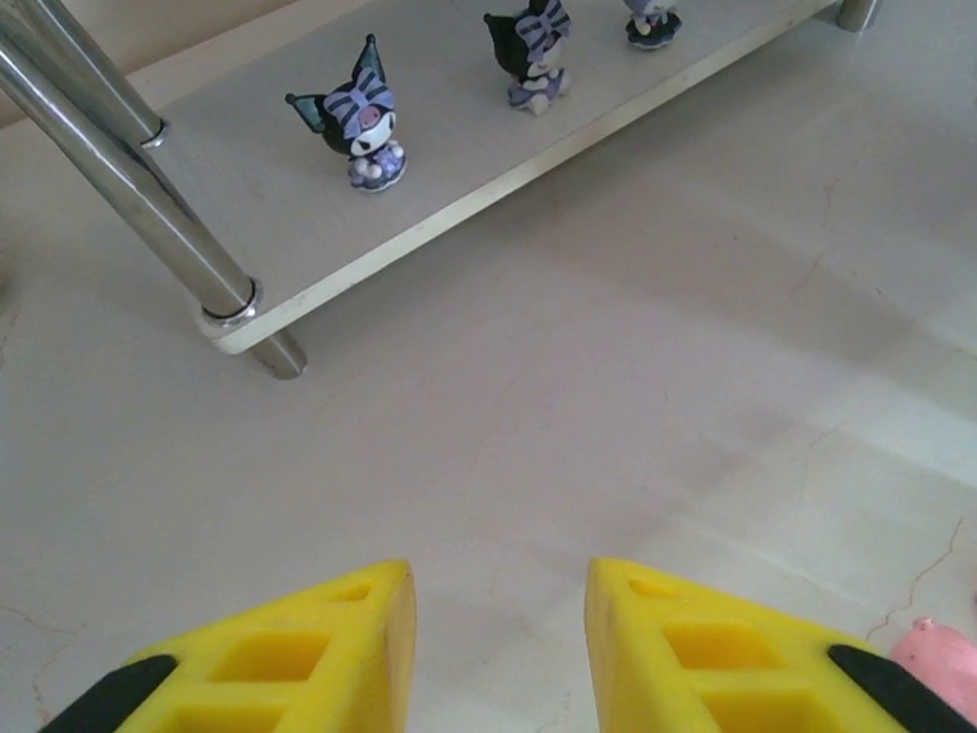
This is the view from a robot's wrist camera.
(1) how far away is the pink pig from the gripper's fingertips in x, y and z? use centimetres and camera axes x right, y down, z forward, measuring from the fingertips.
Solution: (16.4, 7.2, 12.7)
(2) From the spot where the gripper fingertips meet, where is the purple figurine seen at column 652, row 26? I want three numbers in centimetres, along the camera axes x right, y down, z forward.
Solution: (8.9, -22.3, 23.7)
